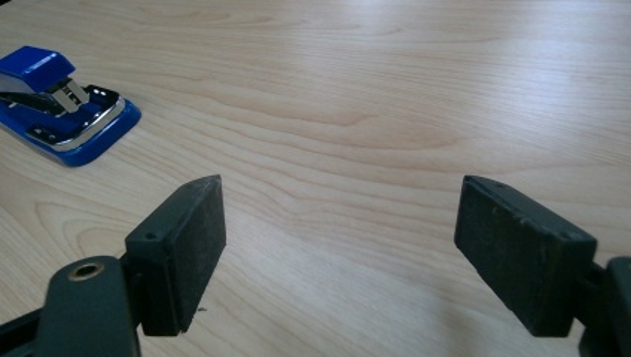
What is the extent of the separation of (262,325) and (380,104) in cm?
13.2

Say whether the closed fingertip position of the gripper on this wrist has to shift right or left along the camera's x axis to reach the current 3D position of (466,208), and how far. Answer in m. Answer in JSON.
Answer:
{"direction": "right", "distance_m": 0.035}

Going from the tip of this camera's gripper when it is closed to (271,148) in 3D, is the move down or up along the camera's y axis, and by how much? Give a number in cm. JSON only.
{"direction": "up", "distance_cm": 2.6}

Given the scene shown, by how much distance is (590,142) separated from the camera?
0.482ft

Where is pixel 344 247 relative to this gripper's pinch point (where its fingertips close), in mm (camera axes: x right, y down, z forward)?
(4, 20, 22)

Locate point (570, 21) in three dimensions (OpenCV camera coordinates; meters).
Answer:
(0.165, -0.101, 0.206)

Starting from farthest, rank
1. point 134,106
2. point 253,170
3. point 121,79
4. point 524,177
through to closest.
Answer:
point 121,79
point 134,106
point 253,170
point 524,177

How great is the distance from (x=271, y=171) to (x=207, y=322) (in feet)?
0.252

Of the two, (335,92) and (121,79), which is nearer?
(335,92)

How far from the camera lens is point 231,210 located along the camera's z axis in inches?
6.11

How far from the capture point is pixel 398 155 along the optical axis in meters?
0.161

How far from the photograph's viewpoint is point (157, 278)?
0.215 feet

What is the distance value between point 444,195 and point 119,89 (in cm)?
25.1

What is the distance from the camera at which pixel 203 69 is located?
0.251 m

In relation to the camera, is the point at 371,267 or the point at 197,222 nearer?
the point at 197,222

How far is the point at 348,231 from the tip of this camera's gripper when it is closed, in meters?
0.031

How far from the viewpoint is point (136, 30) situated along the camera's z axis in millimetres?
325

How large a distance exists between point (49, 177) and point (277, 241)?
0.162 metres

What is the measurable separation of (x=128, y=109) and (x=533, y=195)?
0.237 metres

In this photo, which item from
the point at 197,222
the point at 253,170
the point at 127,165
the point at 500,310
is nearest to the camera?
the point at 197,222

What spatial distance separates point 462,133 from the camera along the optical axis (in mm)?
163

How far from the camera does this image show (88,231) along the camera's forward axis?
163 millimetres

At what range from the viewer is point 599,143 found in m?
0.145

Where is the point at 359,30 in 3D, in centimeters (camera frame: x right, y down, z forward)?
(3.5, -11.4, 24.5)

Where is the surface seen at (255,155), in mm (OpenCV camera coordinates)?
(-32, -13, 178)

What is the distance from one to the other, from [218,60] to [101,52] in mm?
137

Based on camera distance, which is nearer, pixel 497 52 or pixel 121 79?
pixel 497 52
